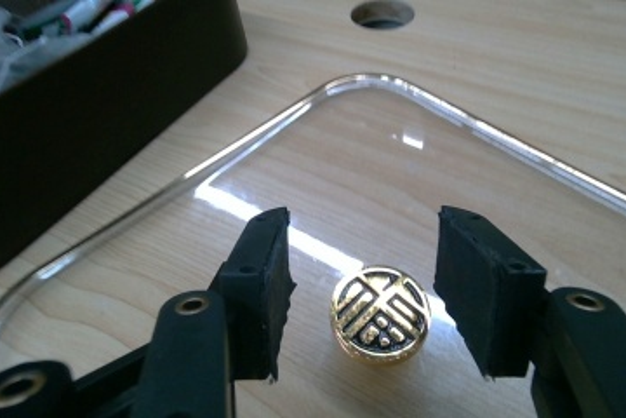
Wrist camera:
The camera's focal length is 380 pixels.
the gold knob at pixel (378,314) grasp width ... 3.6 cm
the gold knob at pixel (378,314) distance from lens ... 13.6 cm
